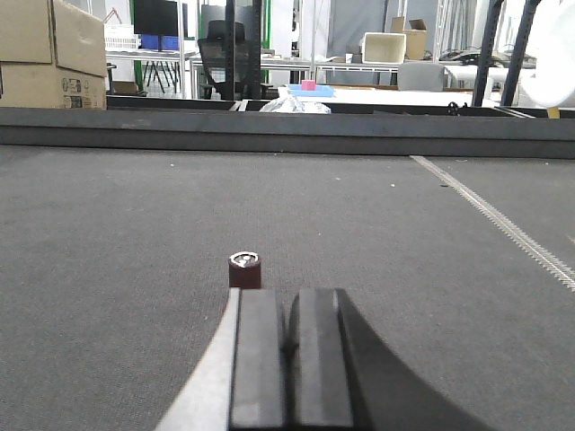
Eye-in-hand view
**Question:** Let me know the depth of the cylindrical capacitor @ 243,268. Reply in plain English.
**Answer:** 39.3 cm.

**Question:** Between pixel 269,283 and pixel 224,409, which is further from where the shot was taken? Reply in plain English.
**Answer:** Pixel 269,283, it's more distant.

**Question:** Which is at a greater distance from the camera, pixel 255,380 or pixel 33,392? Reply in plain English.
**Answer:** Pixel 33,392 is deeper.

**Question:** Find the depth of pixel 475,167. Reply in plain English.
**Answer:** Close to 84.9 cm.

**Question:** ok so pixel 473,270 and pixel 481,334, which one is further away from the camera in this shot
Reply in plain English.
**Answer:** It's pixel 473,270.

**Question:** Estimate the real-world distance between the cylindrical capacitor @ 243,268 and pixel 255,380. Reply in plain English.
**Answer:** Around 31.3 cm, point to point.

